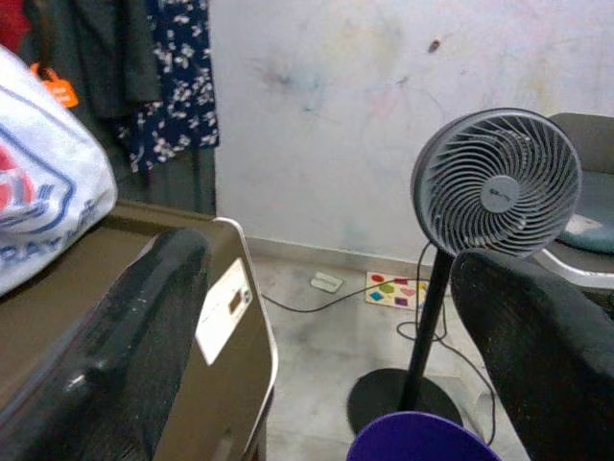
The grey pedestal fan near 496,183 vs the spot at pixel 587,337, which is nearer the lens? the spot at pixel 587,337
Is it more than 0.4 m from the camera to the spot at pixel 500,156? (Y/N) Y
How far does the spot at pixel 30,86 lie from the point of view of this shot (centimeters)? 34.1 cm
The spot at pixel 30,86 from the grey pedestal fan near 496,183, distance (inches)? 24.6 in
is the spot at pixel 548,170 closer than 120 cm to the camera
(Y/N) Y
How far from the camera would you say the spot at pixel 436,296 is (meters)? 0.828 m
